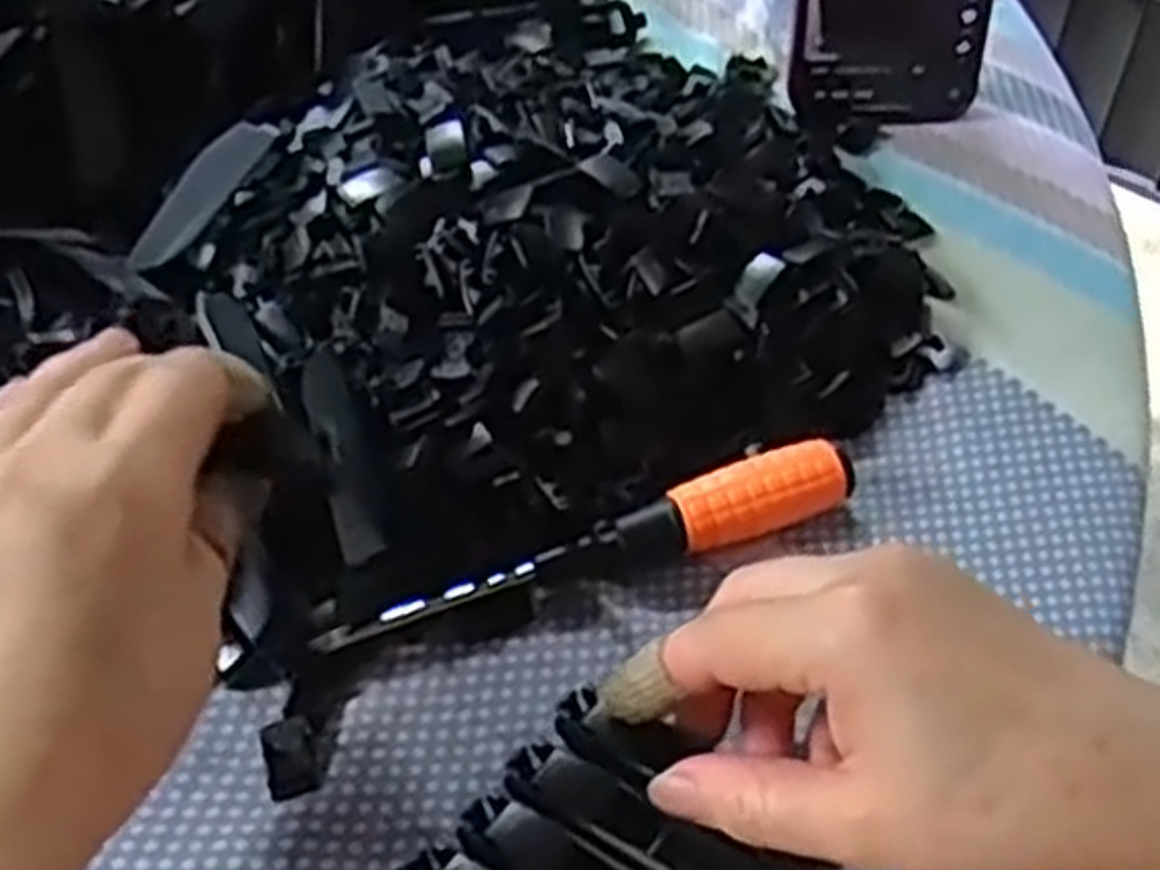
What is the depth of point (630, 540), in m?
0.368
